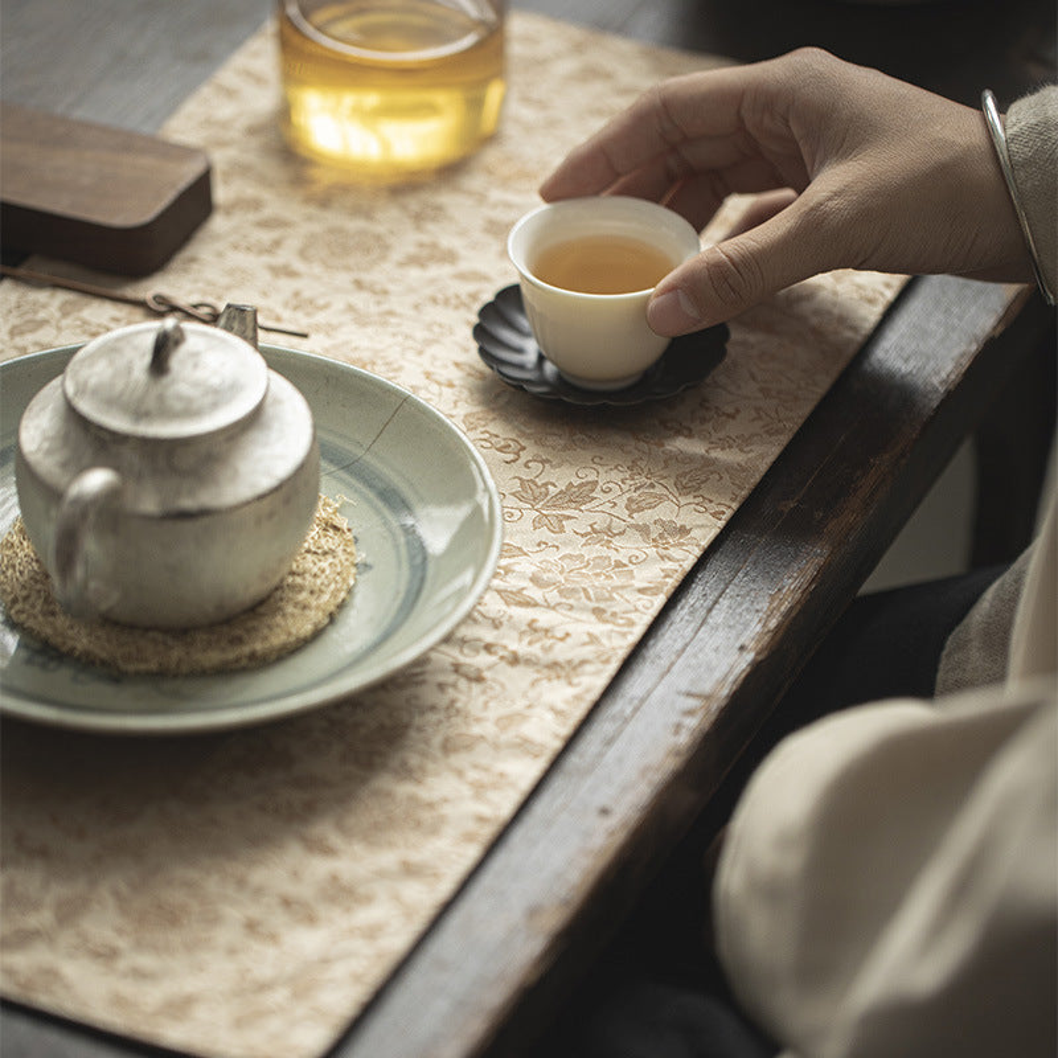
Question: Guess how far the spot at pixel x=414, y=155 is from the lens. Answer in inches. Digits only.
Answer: 36.1

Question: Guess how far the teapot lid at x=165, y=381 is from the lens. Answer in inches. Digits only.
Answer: 23.6

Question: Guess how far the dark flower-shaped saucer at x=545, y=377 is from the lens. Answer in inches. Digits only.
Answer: 30.7

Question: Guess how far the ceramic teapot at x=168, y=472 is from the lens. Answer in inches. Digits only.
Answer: 23.4

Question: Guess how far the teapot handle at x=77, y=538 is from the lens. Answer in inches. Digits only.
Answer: 23.0

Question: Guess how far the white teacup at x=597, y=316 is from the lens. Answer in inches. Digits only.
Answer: 29.3

